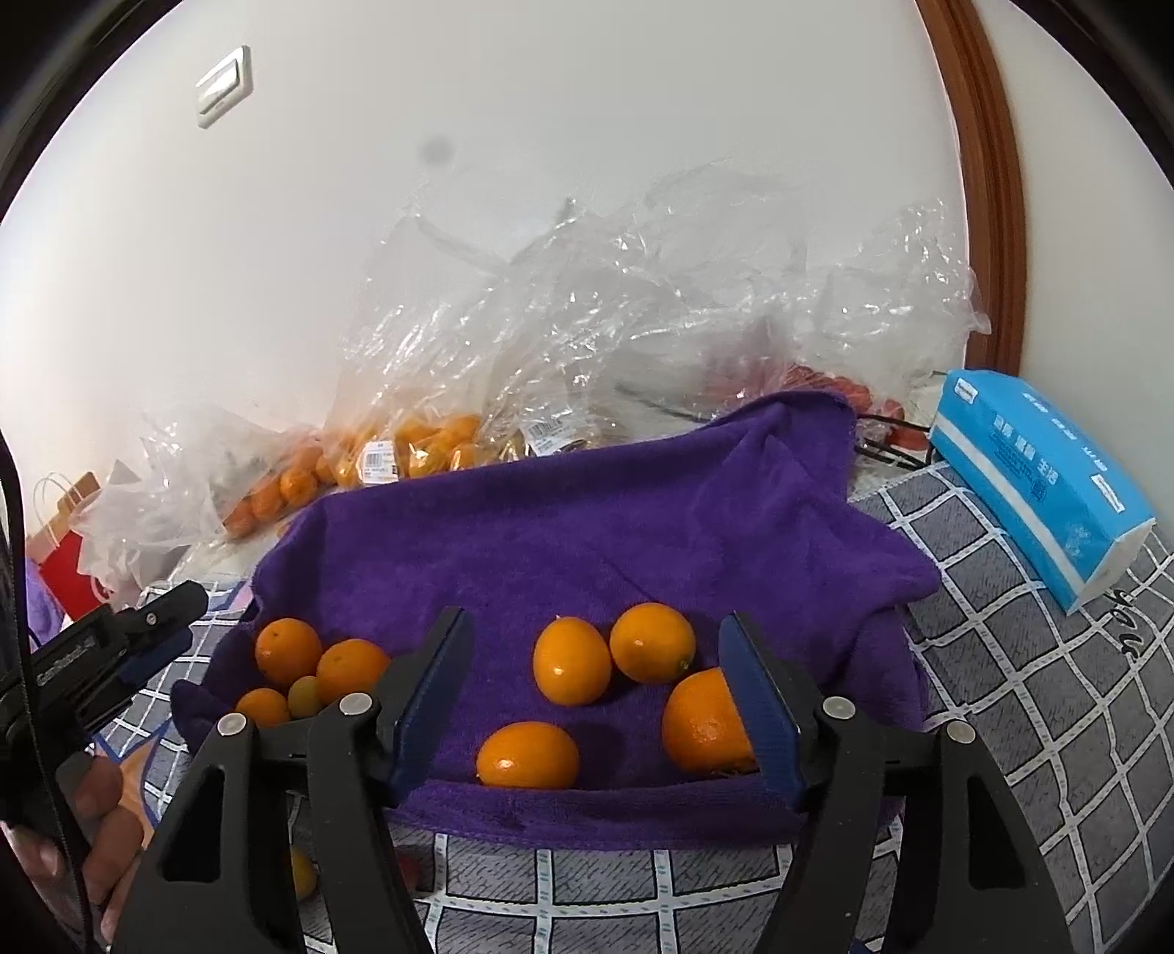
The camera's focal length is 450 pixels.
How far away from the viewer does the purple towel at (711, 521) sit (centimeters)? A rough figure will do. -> 24 cm
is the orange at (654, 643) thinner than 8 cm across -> yes
